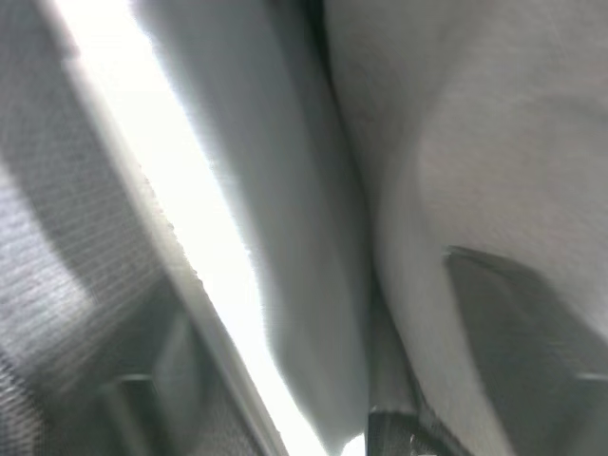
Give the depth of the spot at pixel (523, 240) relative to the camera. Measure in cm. 8.5 cm from the camera.
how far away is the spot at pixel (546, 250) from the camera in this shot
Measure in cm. It's 8.1 cm away.
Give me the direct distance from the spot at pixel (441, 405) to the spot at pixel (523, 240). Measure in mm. That's roughly 60 mm.
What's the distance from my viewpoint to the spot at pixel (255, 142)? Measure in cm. The spot at pixel (255, 142) sits about 10.1 cm away.
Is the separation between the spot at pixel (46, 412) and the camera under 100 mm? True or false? true
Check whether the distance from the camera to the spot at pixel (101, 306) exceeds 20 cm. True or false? false
